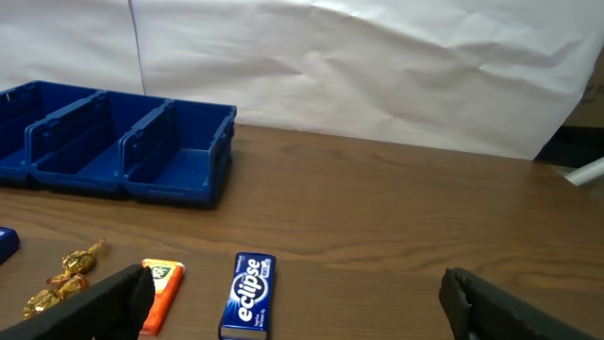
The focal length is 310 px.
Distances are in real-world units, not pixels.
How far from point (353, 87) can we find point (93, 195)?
1.476 feet

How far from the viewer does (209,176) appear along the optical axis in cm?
35.4

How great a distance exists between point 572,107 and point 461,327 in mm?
708

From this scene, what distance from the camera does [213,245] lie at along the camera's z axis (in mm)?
333

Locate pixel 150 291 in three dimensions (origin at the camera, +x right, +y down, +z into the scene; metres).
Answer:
(-0.042, 0.034, 0.087)

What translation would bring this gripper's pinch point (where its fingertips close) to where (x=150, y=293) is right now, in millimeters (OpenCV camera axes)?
(-43, 4, -12)

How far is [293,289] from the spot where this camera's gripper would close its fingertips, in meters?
0.214

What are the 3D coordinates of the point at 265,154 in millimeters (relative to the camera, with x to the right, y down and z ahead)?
(-58, -32, 526)

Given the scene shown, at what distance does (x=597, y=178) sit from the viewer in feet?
2.475

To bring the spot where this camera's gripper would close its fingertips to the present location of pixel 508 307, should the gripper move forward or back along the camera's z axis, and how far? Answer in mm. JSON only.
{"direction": "back", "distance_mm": 33}

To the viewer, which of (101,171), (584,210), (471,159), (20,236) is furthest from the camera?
(471,159)

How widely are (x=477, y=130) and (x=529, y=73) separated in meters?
0.130

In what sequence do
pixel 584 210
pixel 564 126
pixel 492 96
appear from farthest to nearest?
pixel 564 126 → pixel 492 96 → pixel 584 210

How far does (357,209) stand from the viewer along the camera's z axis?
423mm

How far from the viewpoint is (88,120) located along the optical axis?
1.371ft

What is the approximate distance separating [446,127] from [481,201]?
19.5 centimetres

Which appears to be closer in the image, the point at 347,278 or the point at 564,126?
the point at 347,278

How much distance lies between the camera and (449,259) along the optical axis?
36.2 cm

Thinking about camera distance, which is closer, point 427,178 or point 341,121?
point 427,178

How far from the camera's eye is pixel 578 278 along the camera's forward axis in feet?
1.187

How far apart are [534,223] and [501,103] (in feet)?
0.824

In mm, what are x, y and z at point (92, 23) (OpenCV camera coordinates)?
(-354, -256, 523)

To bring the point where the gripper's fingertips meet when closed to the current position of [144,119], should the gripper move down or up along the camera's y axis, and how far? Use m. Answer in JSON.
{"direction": "up", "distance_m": 0.099}

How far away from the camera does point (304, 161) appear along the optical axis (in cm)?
52.0

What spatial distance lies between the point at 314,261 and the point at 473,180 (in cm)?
36.4

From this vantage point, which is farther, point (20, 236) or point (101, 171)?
point (101, 171)

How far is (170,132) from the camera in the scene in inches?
17.78
